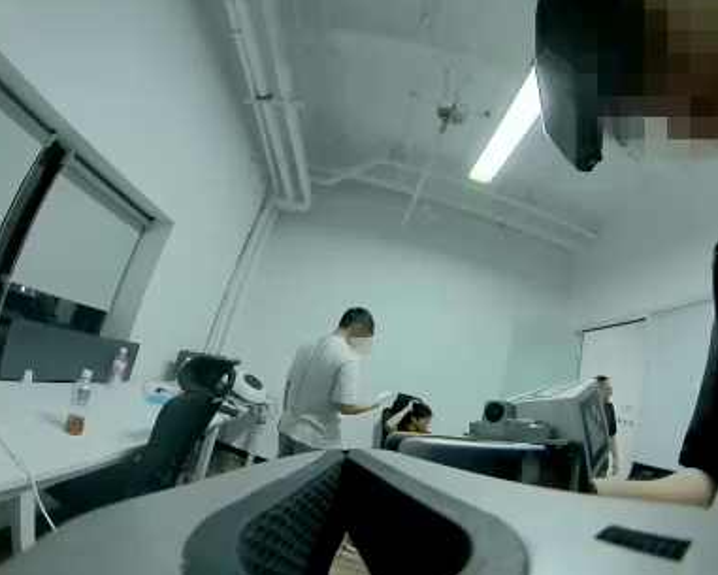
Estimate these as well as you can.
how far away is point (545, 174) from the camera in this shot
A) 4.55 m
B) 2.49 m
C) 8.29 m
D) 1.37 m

B

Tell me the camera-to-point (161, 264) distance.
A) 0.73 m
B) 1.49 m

B

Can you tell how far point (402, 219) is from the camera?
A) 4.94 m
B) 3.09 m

B

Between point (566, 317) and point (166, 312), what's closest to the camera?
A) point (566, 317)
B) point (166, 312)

B

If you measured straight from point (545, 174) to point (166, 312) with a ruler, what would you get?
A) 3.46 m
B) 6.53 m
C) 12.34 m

A

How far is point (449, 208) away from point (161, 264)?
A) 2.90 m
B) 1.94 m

A

